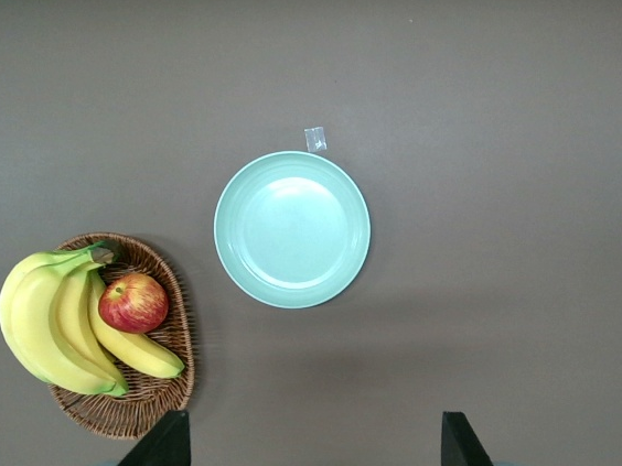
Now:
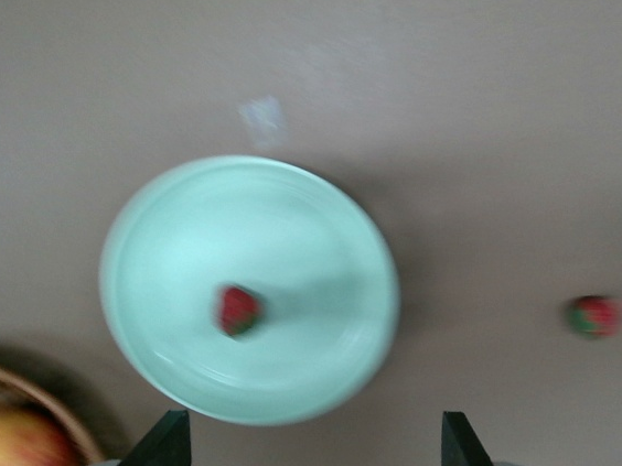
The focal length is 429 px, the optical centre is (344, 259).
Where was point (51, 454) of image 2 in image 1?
[162, 302]
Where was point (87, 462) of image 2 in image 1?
[174, 322]
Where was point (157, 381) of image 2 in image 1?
[229, 272]
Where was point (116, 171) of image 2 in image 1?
[234, 154]
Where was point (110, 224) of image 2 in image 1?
[223, 182]
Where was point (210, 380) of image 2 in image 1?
[258, 280]
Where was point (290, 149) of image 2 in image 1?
[327, 155]
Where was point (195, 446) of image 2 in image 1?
[238, 329]
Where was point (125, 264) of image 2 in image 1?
[228, 202]
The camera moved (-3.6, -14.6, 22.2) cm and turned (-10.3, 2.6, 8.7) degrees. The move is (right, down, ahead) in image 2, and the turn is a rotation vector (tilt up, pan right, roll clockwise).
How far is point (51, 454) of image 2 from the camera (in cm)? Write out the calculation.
Same point in image 1: (162, 302)
Lens distortion: small
Without the rotation = (162, 302) rotated by (10.3, -2.6, -8.7) degrees = (143, 254)
Parallax in y = 254 - 454 = -200 px
Pixels from centre = 254 - 259 = -5 px
Depth = (focal length · move down - pixels from centre · move ahead) / parallax = (429 · (-14.6) - (-5) · 22.2) / (-200) = (-6263.4 - (-111)) / (-200) = -6152.4 / (-200) = 30.8 cm
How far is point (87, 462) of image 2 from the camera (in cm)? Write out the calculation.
Same point in image 1: (174, 322)
Lens distortion: small
Without the rotation = (174, 322) rotated by (10.3, -2.6, -8.7) degrees = (160, 272)
Parallax in y = 272 - 462 = -190 px
Pixels from centre = 272 - 259 = 13 px
Depth = (focal length · move down - pixels from centre · move ahead) / parallax = (429 · (-14.6) - 13 · 22.2) / (-190) = (-6263.4 - 288.6) / (-190) = -6552 / (-190) = 34.5 cm
